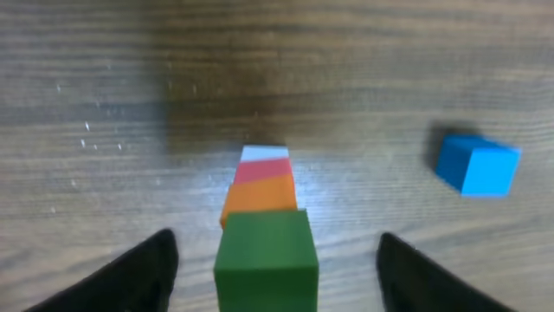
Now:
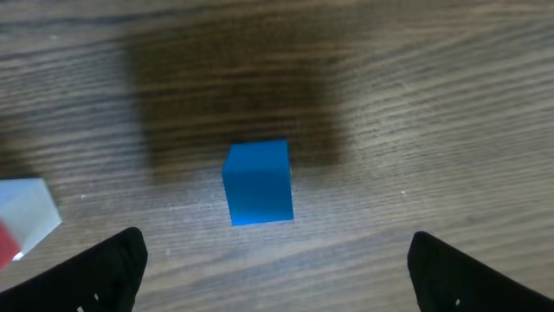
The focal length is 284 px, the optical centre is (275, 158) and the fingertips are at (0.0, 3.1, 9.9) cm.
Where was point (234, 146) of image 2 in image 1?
[450, 136]
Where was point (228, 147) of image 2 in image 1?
[444, 134]
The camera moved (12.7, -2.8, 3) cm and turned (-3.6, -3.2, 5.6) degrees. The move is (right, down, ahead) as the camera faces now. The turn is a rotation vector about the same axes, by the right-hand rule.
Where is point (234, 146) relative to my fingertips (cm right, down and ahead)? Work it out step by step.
Same point in image 1: (450, 136)
Lens distortion: small
Corrected for the turn = (450, 136) rotated by (3.6, 3.2, -5.6) degrees = (470, 98)
Parallax in x = 470 − 234 = 236 px
Pixels from centre = 470 − 275 = 195 px
Depth = (focal length × move right − pixels from centre × move ahead) / parallax = (284 × 12.7 − 195 × 3) / 236 = (3606.8 − 585) / 236 = 3021.8 / 236 = 12.8 cm
Right of the camera = (x − centre x) × depth / focal length = (234 − 275) × 12.8 / 284 = -1.8 cm
Down from the camera = (y − centre y) × depth / focal length = (146 − 158) × 12.8 / 284 = -0.5 cm
From the fingertips = (right, down, depth) − fingertips = (-1.8, -0.5, 12.8) − (0.0, 3.1, 9.9) = (-1.8, -3.6, 2.9) cm
Between the fingers? no
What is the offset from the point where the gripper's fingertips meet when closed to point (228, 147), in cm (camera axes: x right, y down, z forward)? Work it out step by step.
Same point in image 1: (444, 134)
Lens distortion: small
Corrected for the turn = (444, 134) rotated by (3.6, 3.2, -5.6) degrees = (464, 97)
Parallax in x = 464 − 228 = 236 px
Pixels from centre = 464 − 275 = 189 px
Depth = (focal length × move right − pixels from centre × move ahead) / parallax = (284 × 12.7 − 189 × 3) / 236 = (3606.8 − 567) / 236 = 3039.8 / 236 = 12.9 cm
Right of the camera = (x − centre x) × depth / focal length = (228 − 275) × 12.9 / 284 = -2.1 cm
Down from the camera = (y − centre y) × depth / focal length = (147 − 158) × 12.9 / 284 = -0.5 cm
From the fingertips = (right, down, depth) − fingertips = (-2.1, -0.5, 12.9) − (0.0, 3.1, 9.9) = (-2.1, -3.6, 3.0) cm
Between the fingers? no
